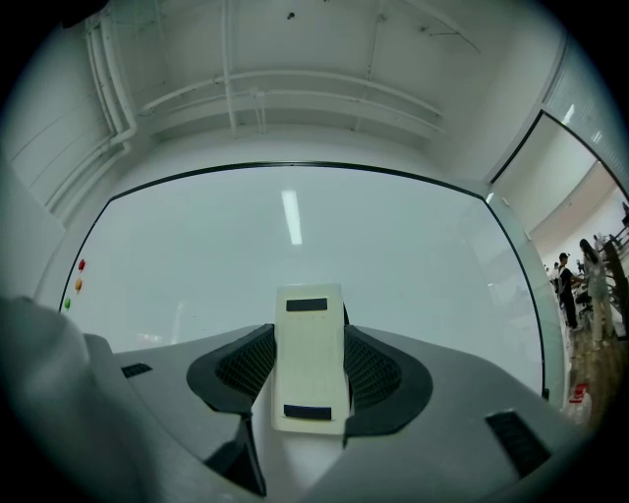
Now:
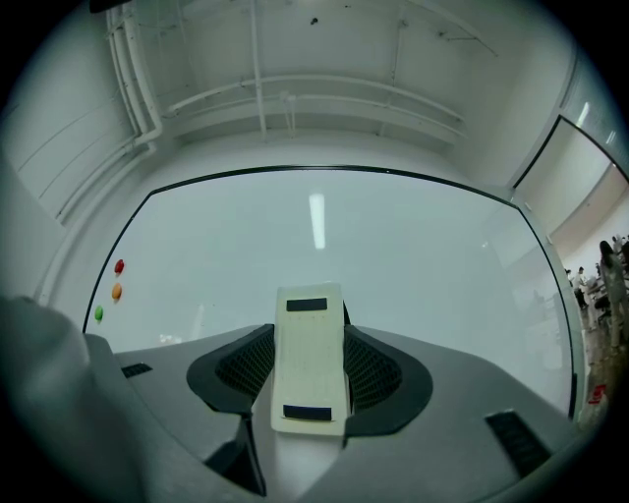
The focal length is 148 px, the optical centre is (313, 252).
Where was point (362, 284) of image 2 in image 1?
[199, 280]
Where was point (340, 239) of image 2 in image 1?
[201, 238]
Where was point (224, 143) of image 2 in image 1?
[197, 141]
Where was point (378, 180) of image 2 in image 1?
[276, 174]
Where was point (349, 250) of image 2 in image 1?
[203, 248]
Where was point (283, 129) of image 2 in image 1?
[256, 125]
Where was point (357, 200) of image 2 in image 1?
[237, 198]
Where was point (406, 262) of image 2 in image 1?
[251, 261]
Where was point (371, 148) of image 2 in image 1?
[342, 143]
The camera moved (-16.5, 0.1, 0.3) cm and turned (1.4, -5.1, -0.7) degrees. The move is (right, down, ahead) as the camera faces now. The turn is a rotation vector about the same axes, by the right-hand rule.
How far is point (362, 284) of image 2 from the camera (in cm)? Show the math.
Match in image 1: (199, 280)
Lens distortion: too large to triangulate
Depth by eye ≈ 14.8 cm
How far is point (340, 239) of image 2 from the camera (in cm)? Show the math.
Match in image 1: (201, 238)
Lens distortion: too large to triangulate
Depth by eye ≈ 17.9 cm
